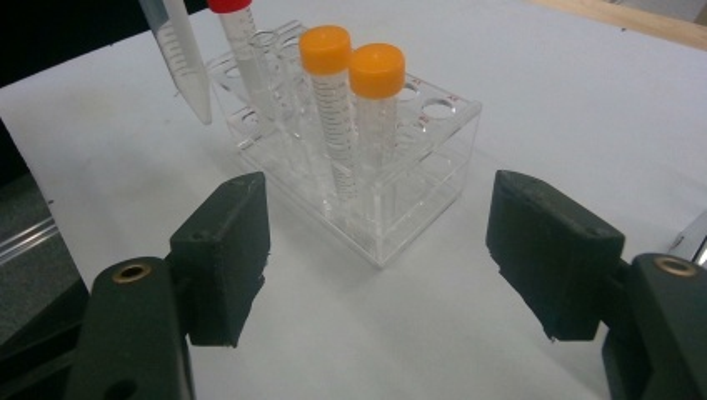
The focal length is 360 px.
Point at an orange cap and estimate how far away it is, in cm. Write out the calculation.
Position in the image: (325, 40)
Opposite edges: (300, 50), (349, 50)
Size in the image = 349 - 300 = 49 px
Real size ~ 1.9 cm
Depth = focal length * real size / size in the image = 360 * 1.9 / 49 = 14.0 cm
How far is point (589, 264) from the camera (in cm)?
7.0
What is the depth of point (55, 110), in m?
0.342
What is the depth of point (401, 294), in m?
0.202
